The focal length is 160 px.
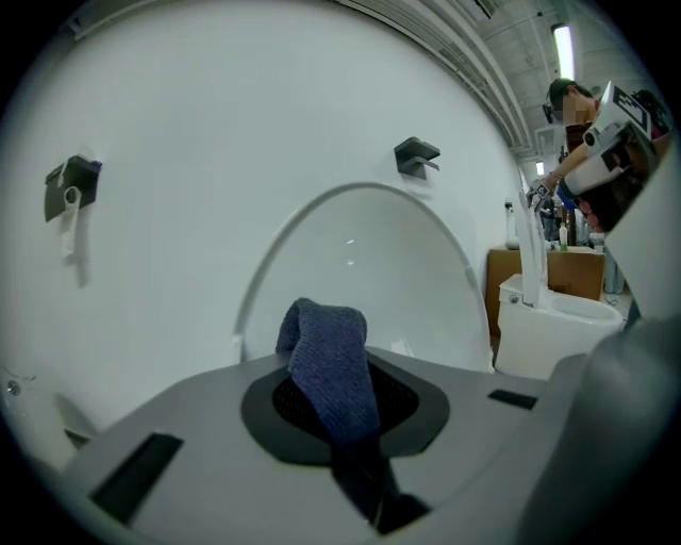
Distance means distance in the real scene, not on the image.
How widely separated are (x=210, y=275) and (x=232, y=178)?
229 mm

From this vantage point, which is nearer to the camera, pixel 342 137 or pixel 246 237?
pixel 246 237

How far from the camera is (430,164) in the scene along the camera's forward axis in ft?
1.522

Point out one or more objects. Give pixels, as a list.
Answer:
- cloth (331, 367)
- raised lid (367, 267)

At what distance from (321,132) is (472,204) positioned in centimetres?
96.0

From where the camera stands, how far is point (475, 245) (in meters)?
0.804

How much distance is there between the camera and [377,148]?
0.459 meters

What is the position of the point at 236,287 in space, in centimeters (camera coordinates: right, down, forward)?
(-23.7, 3.9, 33.4)

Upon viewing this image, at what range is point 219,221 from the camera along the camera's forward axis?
0.304m

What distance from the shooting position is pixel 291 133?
343 mm

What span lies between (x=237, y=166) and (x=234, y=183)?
45 millimetres

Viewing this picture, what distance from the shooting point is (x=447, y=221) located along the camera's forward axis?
0.649m

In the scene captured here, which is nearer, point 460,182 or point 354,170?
point 354,170

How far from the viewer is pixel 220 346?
0.323 metres

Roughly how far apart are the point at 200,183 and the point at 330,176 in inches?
12.84

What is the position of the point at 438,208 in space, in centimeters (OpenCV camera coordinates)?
(43.9, -27.9, 61.6)

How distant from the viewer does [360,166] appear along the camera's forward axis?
439 millimetres

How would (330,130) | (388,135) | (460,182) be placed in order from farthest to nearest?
(460,182) → (388,135) → (330,130)
